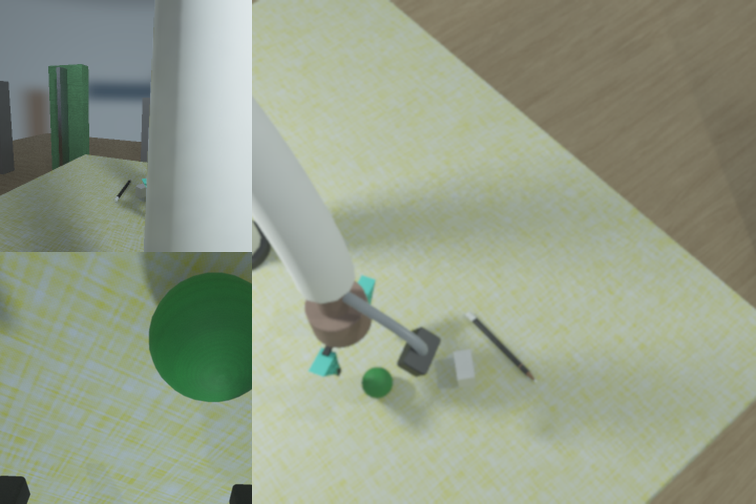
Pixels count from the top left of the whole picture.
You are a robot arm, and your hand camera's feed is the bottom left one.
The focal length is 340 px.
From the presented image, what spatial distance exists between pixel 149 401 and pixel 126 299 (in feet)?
0.17

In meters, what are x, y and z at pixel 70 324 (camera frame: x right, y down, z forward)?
(-0.022, -0.021, 0.138)

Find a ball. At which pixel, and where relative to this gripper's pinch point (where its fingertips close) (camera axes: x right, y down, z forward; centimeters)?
(213, 337), offset (2.3, -5.1, -3.1)

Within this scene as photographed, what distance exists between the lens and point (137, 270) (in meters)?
0.12

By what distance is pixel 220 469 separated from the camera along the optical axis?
18.7cm

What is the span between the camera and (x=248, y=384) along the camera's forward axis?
99mm

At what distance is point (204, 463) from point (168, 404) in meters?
0.05

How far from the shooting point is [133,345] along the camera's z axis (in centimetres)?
14.1

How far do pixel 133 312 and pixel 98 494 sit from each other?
12.6cm

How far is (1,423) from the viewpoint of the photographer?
17.6cm

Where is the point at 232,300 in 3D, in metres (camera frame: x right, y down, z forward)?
(0.030, -0.022, 0.092)

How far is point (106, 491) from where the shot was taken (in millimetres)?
207

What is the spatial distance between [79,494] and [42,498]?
0.078 feet

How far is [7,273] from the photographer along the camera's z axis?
0.13 meters

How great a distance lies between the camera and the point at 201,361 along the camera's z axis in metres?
0.09
